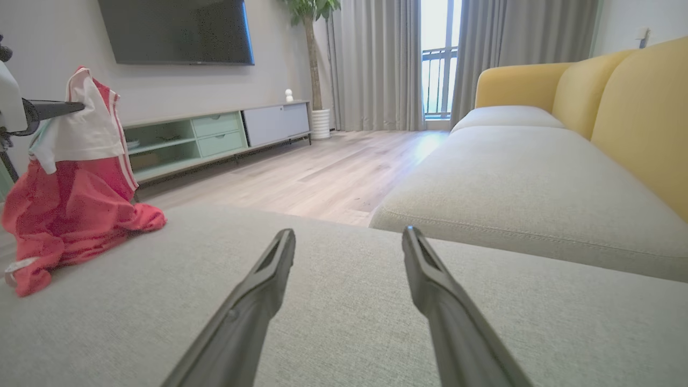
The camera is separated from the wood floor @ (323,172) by two hundred six centimetres.
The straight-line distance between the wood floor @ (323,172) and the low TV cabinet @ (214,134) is ninety-two centimetres.
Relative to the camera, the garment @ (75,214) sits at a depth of thirty-seven centimetres.
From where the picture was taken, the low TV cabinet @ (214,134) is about two hundred nine centimetres away.
